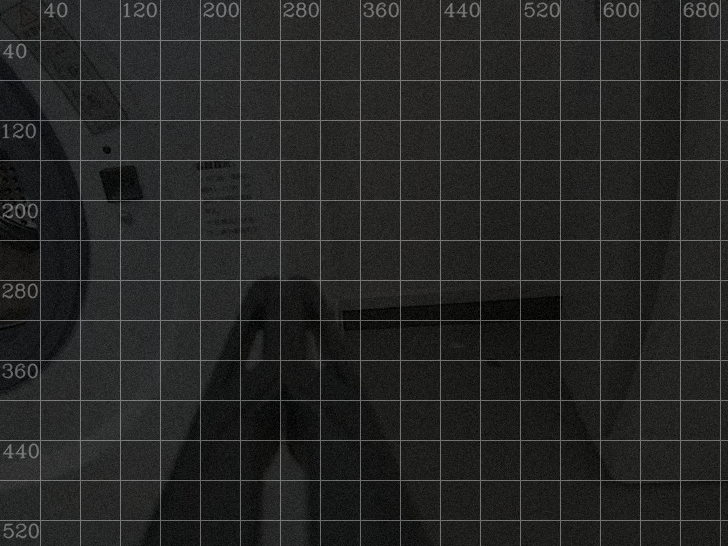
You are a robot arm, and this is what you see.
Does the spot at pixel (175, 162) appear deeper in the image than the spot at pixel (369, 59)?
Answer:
No
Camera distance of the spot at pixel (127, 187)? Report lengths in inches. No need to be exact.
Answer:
13 inches
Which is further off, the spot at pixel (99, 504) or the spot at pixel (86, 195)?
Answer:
The spot at pixel (99, 504)
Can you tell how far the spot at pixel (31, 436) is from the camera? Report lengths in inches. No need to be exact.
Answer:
17 inches
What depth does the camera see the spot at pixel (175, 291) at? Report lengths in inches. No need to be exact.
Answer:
14 inches
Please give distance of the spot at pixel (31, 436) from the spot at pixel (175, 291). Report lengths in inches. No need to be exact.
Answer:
8 inches
